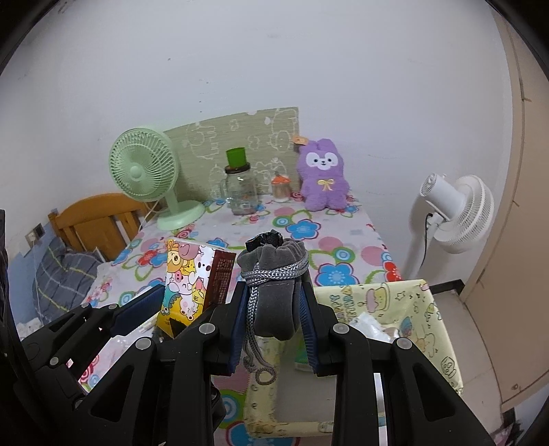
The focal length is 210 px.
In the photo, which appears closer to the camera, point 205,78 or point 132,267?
point 132,267

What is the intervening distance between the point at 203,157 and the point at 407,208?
0.79 meters

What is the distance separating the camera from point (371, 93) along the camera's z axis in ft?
1.65

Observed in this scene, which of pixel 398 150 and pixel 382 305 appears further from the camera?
pixel 398 150

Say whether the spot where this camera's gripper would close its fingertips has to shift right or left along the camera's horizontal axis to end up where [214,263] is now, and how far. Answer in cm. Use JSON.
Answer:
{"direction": "left", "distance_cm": 3.6}

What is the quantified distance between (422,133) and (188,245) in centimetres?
80.8

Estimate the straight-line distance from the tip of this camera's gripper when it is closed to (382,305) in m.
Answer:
0.17

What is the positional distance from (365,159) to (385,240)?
0.36 metres

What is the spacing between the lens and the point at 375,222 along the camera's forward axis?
762mm

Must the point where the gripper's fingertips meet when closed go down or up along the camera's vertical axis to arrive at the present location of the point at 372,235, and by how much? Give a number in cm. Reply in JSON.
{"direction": "up", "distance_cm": 3.6}

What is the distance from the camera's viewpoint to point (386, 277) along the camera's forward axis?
34.8cm

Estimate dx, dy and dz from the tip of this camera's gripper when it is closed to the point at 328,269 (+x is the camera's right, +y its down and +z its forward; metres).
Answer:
(0.105, 0.029, 0.258)

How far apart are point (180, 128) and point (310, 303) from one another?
71.6 cm

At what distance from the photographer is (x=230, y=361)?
2.64 inches

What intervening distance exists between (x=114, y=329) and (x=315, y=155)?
596 mm

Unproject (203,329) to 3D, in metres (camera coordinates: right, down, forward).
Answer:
(-0.028, 0.038, 0.077)

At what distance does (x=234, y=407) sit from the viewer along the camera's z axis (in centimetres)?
19.8

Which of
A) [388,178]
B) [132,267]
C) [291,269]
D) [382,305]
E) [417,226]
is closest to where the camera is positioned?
[291,269]

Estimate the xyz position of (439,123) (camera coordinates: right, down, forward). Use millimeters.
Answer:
(606, -407, 510)

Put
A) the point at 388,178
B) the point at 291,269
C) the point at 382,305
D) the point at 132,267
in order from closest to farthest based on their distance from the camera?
1. the point at 291,269
2. the point at 382,305
3. the point at 132,267
4. the point at 388,178

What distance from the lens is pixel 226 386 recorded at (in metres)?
0.22

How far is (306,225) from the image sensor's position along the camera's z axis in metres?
0.52

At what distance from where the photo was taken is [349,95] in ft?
1.70

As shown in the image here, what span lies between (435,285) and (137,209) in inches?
64.27

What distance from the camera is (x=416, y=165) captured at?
61.5 centimetres

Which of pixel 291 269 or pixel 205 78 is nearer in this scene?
pixel 291 269

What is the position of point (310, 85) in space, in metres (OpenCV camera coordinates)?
(0.112, -0.451, 0.513)
